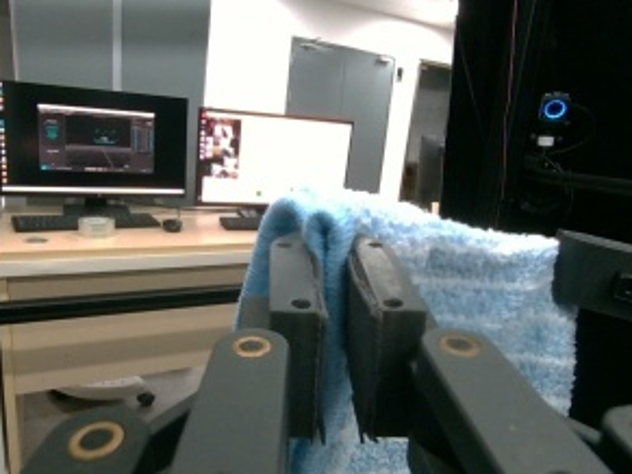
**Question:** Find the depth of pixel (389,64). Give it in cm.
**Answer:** 525.2 centimetres.

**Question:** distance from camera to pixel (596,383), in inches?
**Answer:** 53.3 inches.

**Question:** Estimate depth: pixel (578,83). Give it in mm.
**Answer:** 1401 millimetres.

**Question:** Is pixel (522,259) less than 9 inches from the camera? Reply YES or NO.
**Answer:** YES.

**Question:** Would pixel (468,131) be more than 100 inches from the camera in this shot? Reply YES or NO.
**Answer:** NO.

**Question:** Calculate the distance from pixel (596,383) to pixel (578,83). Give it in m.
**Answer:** 0.840 metres.

